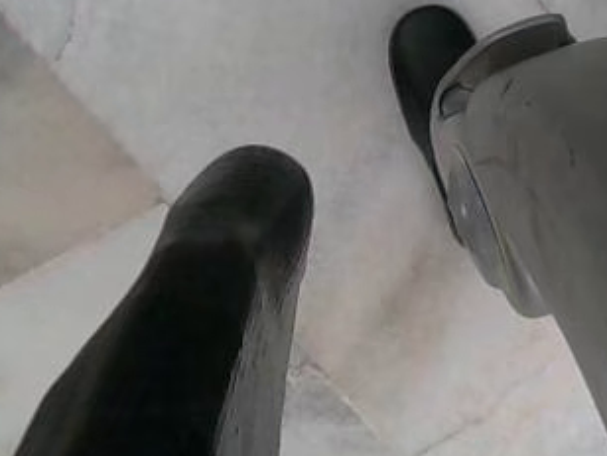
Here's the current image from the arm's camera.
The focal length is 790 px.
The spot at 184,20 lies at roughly 22 inches from the camera.
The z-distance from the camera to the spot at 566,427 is 25 inches.
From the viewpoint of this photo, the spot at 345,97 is 23 inches away.
